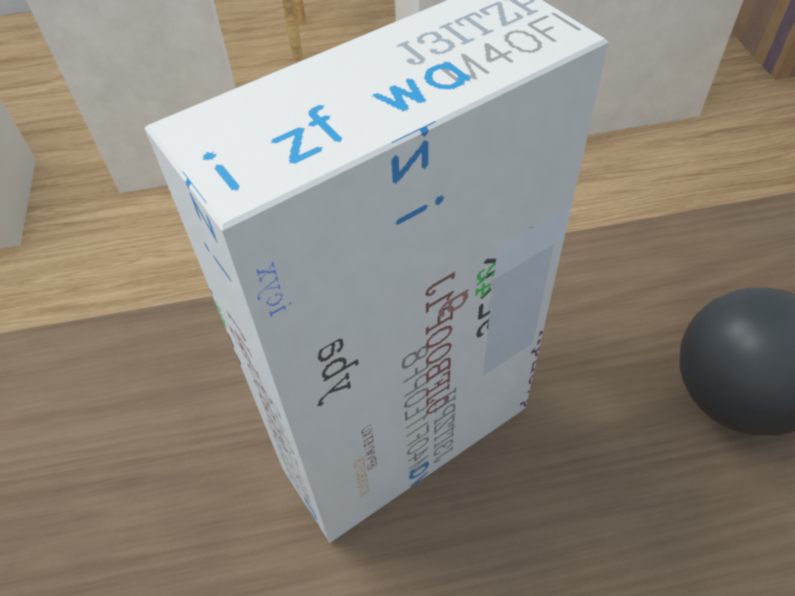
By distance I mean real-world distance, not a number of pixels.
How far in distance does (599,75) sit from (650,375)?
0.562 ft

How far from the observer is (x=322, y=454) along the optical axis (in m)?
0.206

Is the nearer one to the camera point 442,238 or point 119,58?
point 442,238

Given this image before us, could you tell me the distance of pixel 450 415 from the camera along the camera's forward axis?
245 millimetres

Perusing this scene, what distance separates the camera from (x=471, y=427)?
0.266 metres

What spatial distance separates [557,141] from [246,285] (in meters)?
0.084

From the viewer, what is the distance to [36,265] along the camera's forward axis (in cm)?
154.6

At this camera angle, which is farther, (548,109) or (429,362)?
(429,362)

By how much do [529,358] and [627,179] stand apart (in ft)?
4.950

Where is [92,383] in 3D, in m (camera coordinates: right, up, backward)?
(-0.134, -0.038, -0.305)

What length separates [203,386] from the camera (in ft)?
0.990

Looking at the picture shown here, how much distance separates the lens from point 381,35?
0.519 feet

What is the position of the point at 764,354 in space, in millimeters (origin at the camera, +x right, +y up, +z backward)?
(128, -20, -241)

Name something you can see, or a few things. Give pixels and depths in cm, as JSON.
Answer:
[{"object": "ball", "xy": [744, 361], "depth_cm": 24.4}]

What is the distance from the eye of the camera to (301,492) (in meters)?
0.252

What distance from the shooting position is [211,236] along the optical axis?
0.137 metres

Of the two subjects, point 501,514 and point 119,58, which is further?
point 119,58

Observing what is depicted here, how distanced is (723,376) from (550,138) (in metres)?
0.133
